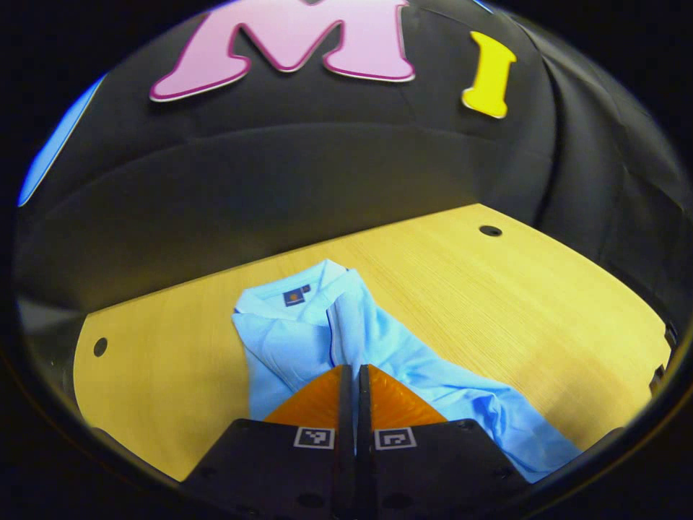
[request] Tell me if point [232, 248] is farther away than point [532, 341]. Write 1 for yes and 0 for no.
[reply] 1
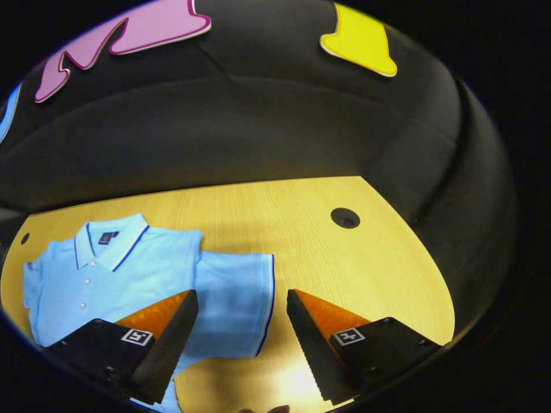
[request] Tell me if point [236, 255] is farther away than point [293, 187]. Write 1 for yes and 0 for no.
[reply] 0
